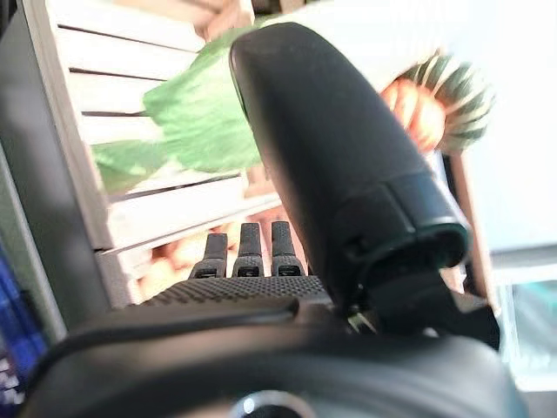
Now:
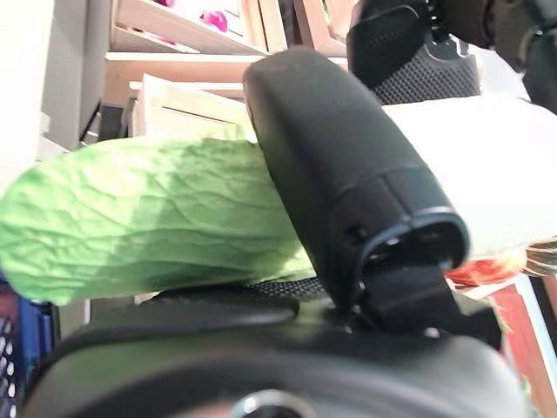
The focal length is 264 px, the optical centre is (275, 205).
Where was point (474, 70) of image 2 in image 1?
out of view
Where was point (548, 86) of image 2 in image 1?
out of view
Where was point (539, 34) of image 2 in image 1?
out of view
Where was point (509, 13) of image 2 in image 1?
out of view
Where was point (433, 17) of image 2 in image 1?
out of view
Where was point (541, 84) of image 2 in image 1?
out of view
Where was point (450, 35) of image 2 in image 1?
out of view
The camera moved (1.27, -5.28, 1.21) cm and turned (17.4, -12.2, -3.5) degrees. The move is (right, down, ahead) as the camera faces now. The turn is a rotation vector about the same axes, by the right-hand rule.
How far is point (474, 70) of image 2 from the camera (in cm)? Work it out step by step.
Same point in image 1: out of view, so can't triangulate
Depth: about 19.6 cm
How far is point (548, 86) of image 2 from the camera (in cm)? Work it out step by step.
Same point in image 1: out of view, so can't triangulate
Depth: about 11.2 cm
